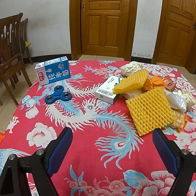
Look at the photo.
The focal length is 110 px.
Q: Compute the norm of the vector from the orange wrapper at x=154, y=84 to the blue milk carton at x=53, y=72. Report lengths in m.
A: 0.287 m
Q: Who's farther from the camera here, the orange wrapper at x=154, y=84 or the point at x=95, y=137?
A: the orange wrapper at x=154, y=84
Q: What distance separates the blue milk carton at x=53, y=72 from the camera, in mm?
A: 323 mm
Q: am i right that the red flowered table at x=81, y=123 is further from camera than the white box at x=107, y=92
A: no
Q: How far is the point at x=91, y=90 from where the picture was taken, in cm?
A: 30.1 cm
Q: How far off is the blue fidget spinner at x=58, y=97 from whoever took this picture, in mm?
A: 275 mm
